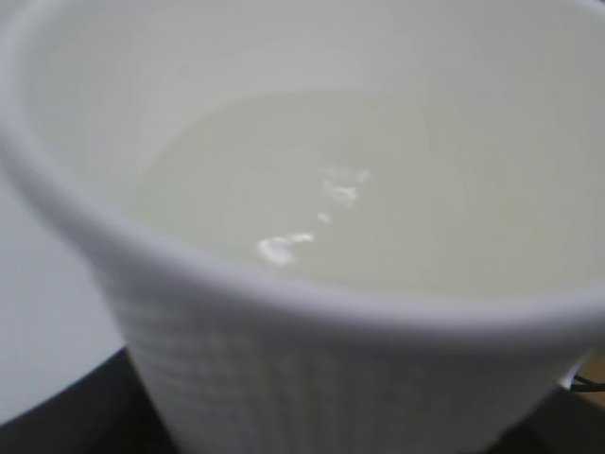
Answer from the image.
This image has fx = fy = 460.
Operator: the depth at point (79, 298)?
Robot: Approx. 30.1 centimetres
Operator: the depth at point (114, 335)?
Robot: Approx. 28.1 centimetres
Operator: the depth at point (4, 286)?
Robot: Approx. 30.5 centimetres
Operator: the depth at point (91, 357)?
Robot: Approx. 26.7 centimetres
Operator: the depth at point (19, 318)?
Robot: Approx. 28.6 centimetres
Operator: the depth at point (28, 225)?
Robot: Approx. 35.4 centimetres
